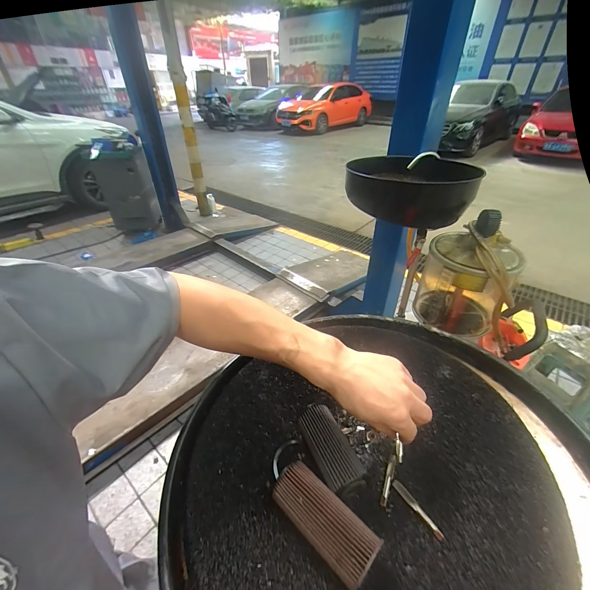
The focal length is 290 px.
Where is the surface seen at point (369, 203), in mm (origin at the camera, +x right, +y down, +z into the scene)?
(235, -287, 897)

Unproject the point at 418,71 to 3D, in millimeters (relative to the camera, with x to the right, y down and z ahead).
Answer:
(468, -845, 1082)

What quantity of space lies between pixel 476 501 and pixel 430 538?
0.231 ft

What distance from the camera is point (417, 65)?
107.6 cm

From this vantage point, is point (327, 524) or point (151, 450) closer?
point (327, 524)

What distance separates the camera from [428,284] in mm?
1046

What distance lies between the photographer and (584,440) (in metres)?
0.308

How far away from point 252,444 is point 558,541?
32.8 centimetres

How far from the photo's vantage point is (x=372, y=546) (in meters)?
0.274

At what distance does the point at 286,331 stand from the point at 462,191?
2.205ft

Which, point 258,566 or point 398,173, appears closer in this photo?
point 258,566

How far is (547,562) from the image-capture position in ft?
0.857

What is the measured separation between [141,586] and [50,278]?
443 mm

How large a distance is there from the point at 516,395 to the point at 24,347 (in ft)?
1.751

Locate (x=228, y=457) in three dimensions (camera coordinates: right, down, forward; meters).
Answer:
(-0.083, 0.203, 0.357)

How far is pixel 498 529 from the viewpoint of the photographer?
0.984 feet

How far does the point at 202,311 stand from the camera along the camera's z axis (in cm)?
35.0

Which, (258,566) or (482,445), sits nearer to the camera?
(258,566)

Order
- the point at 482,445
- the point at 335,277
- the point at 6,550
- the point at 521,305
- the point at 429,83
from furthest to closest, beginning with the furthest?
the point at 335,277
the point at 429,83
the point at 521,305
the point at 482,445
the point at 6,550

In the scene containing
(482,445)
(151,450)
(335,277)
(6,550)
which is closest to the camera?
(6,550)

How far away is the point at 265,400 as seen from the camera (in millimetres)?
427

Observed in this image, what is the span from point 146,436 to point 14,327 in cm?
151.5

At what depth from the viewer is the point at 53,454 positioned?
241mm
